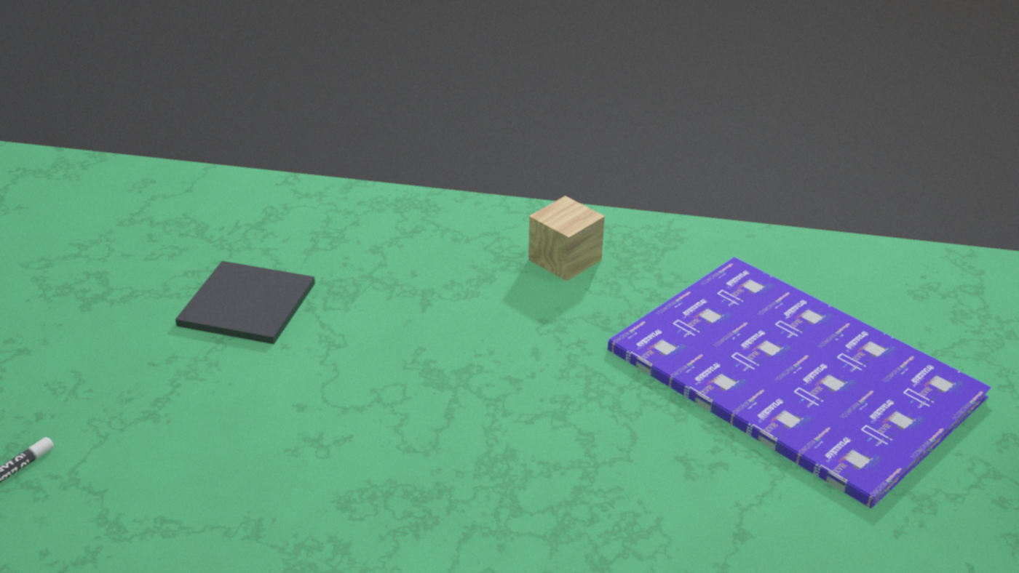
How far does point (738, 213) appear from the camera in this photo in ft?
7.262

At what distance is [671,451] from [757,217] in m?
1.473

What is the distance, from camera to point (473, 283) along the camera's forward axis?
93.4cm

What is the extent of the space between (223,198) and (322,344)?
0.218 metres

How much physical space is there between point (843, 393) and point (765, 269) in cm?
15.6

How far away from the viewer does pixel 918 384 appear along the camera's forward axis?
83.0 centimetres

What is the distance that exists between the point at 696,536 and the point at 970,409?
22.5cm

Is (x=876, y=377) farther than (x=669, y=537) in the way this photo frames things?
Yes

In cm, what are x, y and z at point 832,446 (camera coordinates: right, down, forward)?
(20.3, 10.1, 78.0)

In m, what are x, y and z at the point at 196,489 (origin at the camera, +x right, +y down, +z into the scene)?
(-0.191, 0.124, 0.758)

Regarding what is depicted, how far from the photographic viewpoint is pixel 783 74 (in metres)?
2.659

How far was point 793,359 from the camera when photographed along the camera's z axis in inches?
33.44

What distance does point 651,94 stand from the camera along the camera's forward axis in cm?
257.7

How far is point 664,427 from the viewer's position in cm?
80.6

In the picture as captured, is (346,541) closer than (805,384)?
Yes

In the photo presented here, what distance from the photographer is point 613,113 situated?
2510 millimetres

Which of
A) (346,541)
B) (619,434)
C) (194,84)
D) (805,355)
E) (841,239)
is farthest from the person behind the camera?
(194,84)

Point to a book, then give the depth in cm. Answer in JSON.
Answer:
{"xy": [802, 377], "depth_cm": 83.4}
